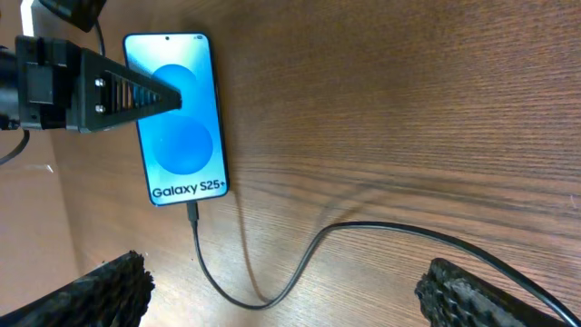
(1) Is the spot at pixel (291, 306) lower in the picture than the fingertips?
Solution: yes
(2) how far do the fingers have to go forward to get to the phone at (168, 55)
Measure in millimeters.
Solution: 217 mm
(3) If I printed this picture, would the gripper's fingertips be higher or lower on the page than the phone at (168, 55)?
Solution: lower
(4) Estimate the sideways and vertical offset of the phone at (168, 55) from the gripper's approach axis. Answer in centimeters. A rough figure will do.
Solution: left 11 cm; up 5 cm
